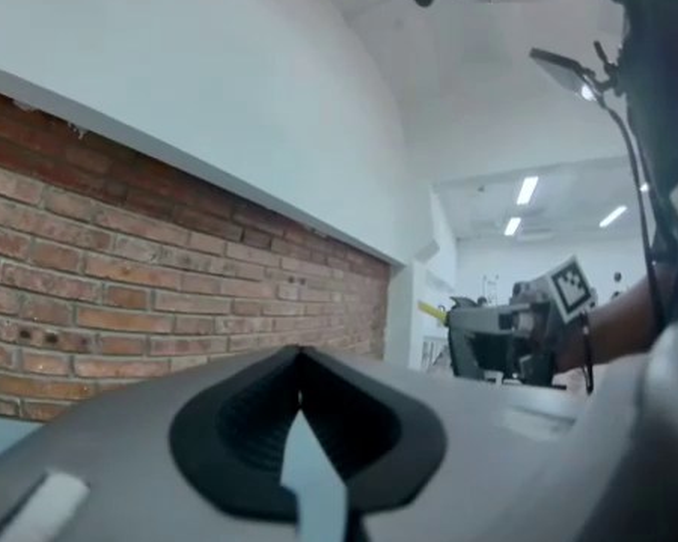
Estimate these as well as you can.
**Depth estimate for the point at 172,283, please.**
0.481m

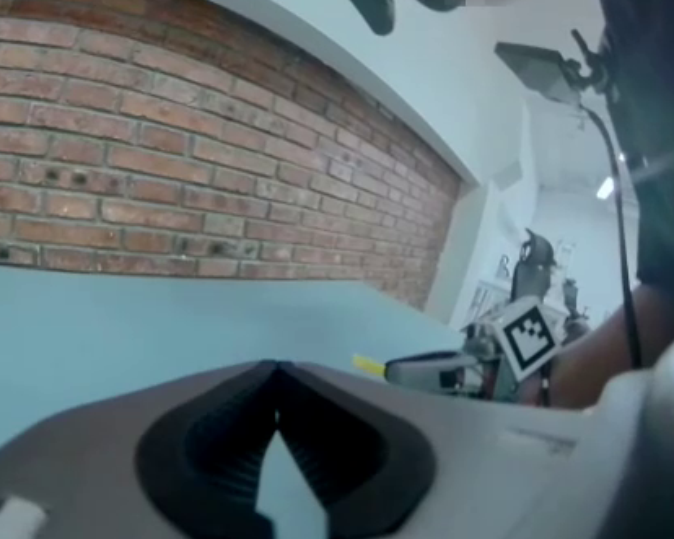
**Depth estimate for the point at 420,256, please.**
1.439m

